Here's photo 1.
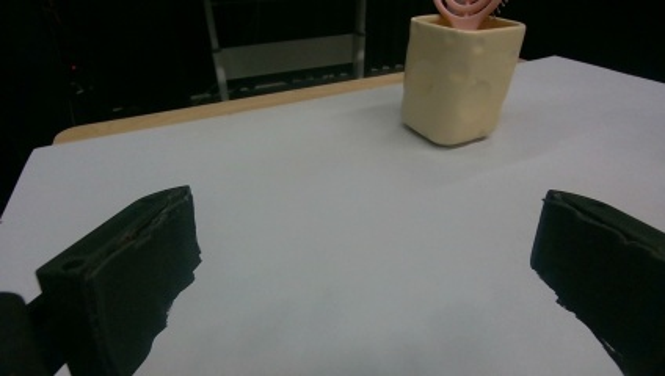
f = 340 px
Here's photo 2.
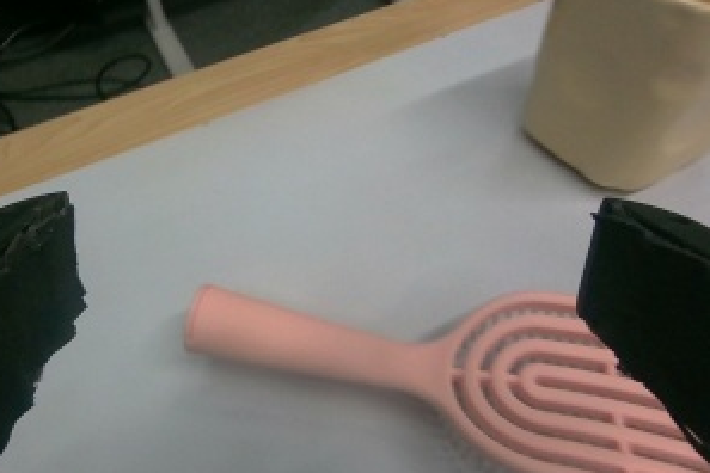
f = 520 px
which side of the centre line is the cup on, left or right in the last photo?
right
